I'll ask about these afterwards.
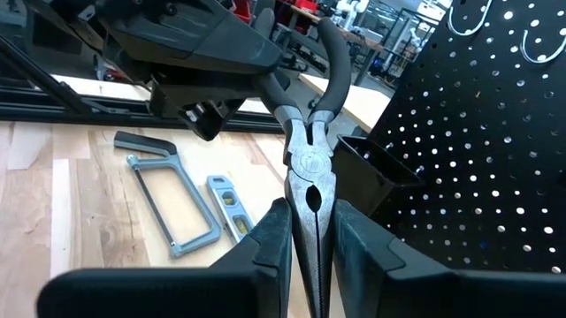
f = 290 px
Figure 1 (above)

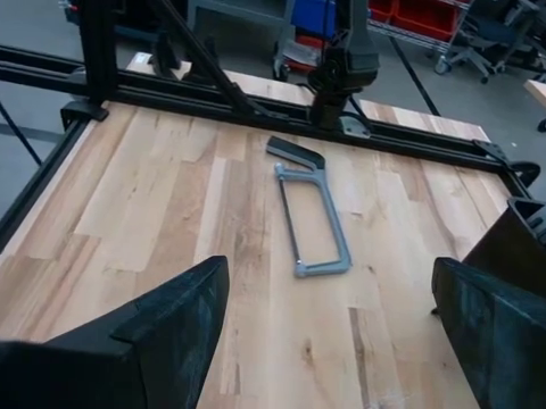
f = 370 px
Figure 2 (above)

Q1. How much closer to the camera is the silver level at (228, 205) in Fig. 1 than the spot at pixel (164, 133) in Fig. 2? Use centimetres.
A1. 14.4

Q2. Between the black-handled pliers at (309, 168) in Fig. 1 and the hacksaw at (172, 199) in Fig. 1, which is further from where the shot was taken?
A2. hacksaw

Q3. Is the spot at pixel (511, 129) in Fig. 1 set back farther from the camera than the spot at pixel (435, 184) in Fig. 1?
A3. nope

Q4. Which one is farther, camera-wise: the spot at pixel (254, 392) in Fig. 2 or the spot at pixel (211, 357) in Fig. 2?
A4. spot at pixel (254, 392) in Fig. 2

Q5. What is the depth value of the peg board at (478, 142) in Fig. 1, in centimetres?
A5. 30.9

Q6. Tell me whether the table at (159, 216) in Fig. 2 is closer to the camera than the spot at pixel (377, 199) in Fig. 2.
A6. yep

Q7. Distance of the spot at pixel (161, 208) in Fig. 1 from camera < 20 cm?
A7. nope

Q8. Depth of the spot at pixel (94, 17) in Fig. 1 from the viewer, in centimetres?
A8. 14.6

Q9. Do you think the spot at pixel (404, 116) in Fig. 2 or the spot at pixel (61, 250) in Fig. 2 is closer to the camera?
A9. spot at pixel (61, 250) in Fig. 2

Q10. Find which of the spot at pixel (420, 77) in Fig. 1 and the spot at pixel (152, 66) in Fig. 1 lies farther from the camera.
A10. spot at pixel (420, 77) in Fig. 1

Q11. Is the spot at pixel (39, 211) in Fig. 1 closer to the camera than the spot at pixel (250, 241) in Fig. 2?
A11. yep

